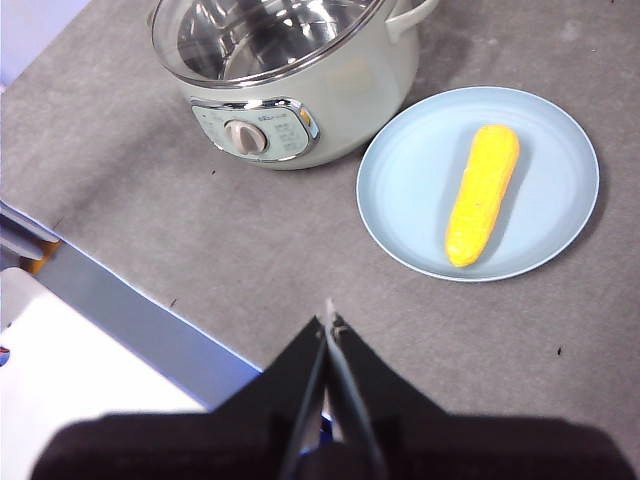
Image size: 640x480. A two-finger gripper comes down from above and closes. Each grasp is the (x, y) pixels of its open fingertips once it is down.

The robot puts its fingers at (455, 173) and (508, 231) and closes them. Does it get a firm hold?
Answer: Yes

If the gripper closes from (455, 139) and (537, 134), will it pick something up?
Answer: No

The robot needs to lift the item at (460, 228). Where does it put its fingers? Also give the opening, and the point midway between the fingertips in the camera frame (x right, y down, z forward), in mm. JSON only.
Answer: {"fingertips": [[448, 199], [514, 211]], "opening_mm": 56, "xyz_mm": [133, -29, 393]}

